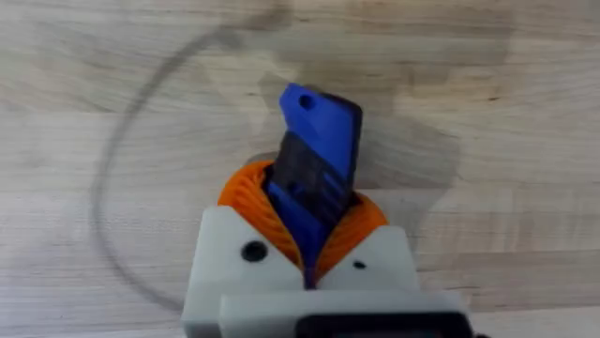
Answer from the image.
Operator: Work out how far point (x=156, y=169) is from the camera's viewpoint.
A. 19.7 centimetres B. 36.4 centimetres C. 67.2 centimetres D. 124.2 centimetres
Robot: A. 19.7 centimetres
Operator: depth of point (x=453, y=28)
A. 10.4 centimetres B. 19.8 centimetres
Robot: B. 19.8 centimetres
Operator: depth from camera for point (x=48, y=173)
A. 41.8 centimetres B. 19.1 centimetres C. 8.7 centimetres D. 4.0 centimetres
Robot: B. 19.1 centimetres
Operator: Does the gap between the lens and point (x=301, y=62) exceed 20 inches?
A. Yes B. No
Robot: B. No
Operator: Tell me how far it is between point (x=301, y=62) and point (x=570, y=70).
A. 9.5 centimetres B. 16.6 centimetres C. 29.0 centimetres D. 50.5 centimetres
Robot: B. 16.6 centimetres
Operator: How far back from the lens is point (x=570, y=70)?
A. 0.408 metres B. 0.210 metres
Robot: B. 0.210 metres
